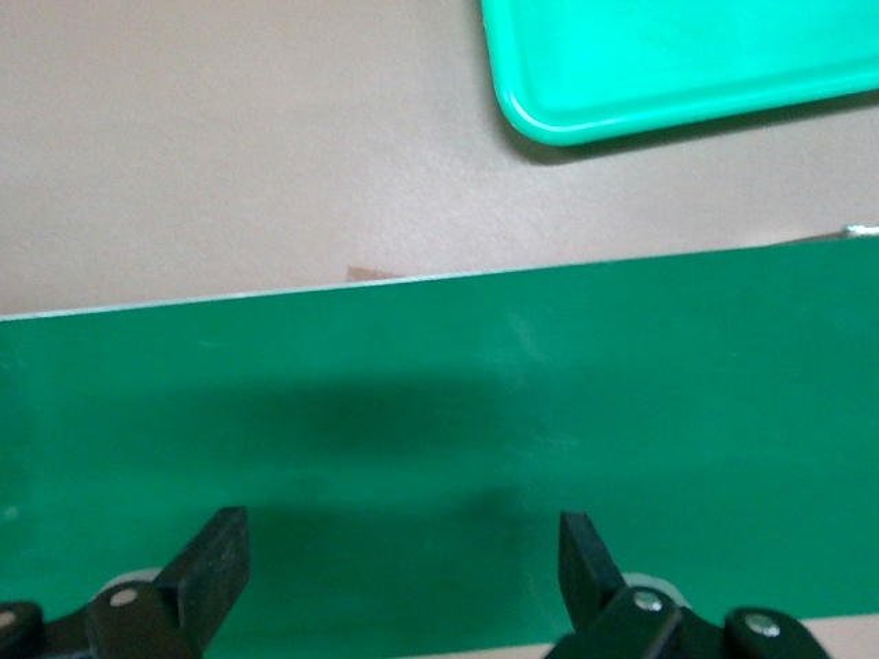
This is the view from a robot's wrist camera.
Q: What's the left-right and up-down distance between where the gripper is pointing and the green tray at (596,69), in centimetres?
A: 8.9 cm to the right, 17.8 cm up
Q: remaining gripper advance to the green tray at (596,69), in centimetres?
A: 12.0 cm
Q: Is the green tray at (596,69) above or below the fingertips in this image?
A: above
